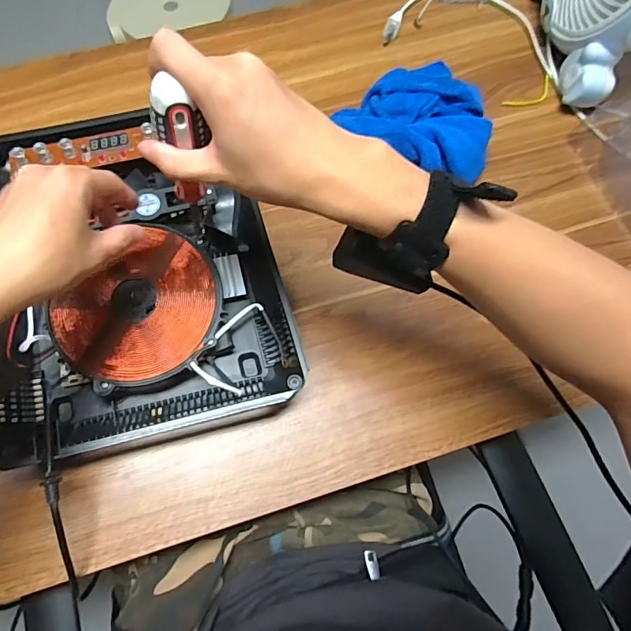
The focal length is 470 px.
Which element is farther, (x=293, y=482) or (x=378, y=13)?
(x=378, y=13)

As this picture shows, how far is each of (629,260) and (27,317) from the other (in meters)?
0.64

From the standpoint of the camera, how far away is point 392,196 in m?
0.28

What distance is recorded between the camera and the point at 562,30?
614 millimetres

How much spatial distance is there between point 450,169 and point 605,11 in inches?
10.53

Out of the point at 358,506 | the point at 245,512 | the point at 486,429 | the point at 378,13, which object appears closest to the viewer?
the point at 245,512

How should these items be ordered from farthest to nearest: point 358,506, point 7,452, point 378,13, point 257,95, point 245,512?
point 378,13 → point 358,506 → point 245,512 → point 7,452 → point 257,95

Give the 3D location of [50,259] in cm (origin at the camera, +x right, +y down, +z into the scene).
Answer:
(-15.8, -3.3, 25.7)

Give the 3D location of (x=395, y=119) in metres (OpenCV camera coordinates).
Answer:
(0.079, -0.205, 0.502)

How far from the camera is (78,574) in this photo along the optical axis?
374 millimetres

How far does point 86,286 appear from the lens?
1.329ft

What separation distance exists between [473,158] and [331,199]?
0.29 m

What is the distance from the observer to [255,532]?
519mm

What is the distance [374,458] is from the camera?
0.44m

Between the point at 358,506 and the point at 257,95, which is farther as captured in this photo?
the point at 358,506

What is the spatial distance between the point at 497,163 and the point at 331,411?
0.38 metres

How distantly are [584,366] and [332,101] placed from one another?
451 millimetres

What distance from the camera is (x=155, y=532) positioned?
0.40 metres

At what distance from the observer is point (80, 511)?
1.289ft

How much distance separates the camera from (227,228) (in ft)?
1.60

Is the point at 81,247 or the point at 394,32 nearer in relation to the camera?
the point at 81,247

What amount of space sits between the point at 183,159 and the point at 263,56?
0.41 m

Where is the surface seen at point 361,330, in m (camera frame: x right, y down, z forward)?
(0.043, 0.015, 0.486)
